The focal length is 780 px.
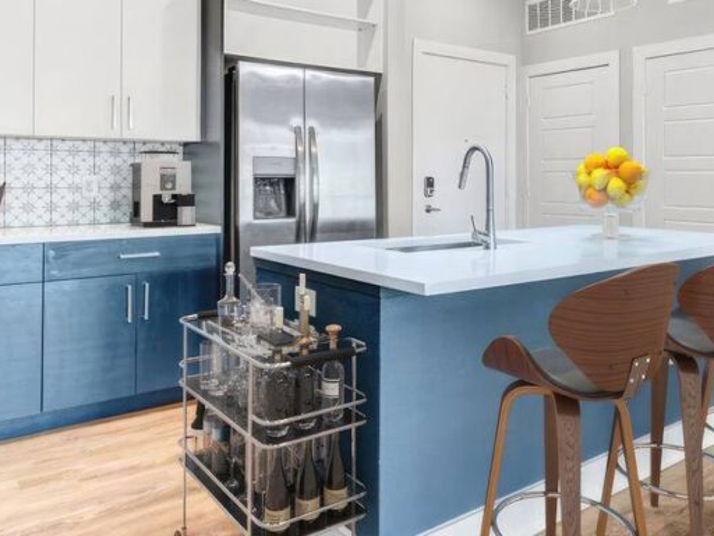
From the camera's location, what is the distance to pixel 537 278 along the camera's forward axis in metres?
2.08

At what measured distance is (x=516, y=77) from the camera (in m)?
5.79

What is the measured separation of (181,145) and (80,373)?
54.8 inches

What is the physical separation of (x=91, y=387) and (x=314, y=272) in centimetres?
179

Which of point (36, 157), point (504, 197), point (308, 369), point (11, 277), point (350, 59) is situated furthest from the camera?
point (504, 197)

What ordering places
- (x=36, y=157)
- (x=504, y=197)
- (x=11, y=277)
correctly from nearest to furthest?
1. (x=11, y=277)
2. (x=36, y=157)
3. (x=504, y=197)

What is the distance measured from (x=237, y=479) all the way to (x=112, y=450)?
1295 mm

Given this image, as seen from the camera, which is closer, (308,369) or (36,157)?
(308,369)

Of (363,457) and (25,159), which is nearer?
(363,457)

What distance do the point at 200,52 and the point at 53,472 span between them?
2.20 metres

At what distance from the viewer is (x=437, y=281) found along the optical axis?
185cm

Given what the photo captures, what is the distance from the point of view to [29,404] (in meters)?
3.60

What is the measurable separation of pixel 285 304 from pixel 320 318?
0.25m

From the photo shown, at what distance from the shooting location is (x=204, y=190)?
168 inches

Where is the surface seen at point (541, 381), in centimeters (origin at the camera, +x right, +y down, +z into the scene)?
(44, 27, 180)

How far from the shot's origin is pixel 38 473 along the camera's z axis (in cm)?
318

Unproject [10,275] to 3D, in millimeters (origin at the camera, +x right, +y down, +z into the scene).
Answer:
(-1417, 32, 3523)

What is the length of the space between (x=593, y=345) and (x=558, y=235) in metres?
1.56

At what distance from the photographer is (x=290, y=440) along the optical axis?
2.00 m

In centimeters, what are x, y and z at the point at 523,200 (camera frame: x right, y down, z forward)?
(128, -52, 587)

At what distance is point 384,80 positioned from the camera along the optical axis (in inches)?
194

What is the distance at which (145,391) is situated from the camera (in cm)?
388

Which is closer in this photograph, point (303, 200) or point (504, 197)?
point (303, 200)
